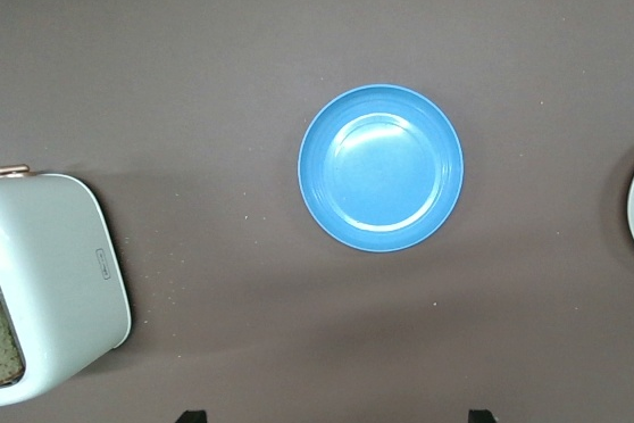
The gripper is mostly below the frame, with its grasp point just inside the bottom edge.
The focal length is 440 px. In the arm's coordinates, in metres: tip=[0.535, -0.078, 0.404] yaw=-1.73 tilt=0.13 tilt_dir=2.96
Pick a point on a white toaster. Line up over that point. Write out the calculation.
White toaster: pixel (66, 313)
Going straight down, the gripper lands at: (359, 232)
Gap right in the image ~ -0.303 m
Gap up in the image ~ -0.059 m
Image right, in the arm's axes = (cos(yaw), sin(yaw)) = (cos(-1.73), sin(-1.73)) = (-0.159, -0.987)
Image up, in the arm's axes = (-sin(yaw), cos(yaw)) = (0.987, -0.159)
Move = gap right * image right + gap up * image up = -0.303 * (-0.159, -0.987) + (-0.059) * (0.987, -0.159) = (-0.010, 0.308) m
Goal = tip + move = (0.535, -0.078) + (-0.010, 0.308) = (0.525, 0.230) m
Distance to move = sqrt((-0.010)**2 + 0.308**2) = 0.308 m
Already lined up (within 0.02 m)? 0.308 >= 0.02, so no
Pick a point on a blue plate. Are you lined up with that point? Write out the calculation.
Blue plate: pixel (380, 162)
Going straight down, the gripper lands at: (359, 232)
Gap right in the image ~ 0.026 m
Gap up in the image ~ 0.085 m
Image right, in the arm's axes = (cos(yaw), sin(yaw)) = (cos(-1.73), sin(-1.73)) = (-0.159, -0.987)
Image up, in the arm's axes = (-sin(yaw), cos(yaw)) = (0.987, -0.159)
Move = gap right * image right + gap up * image up = 0.026 * (-0.159, -0.987) + 0.085 * (0.987, -0.159) = (0.080, -0.039) m
Goal = tip + move = (0.535, -0.078) + (0.080, -0.039) = (0.615, -0.117) m
Distance to move = sqrt(0.080**2 + (-0.039)**2) = 0.089 m
Lined up (within 0.02 m)? 0.089 >= 0.02, so no
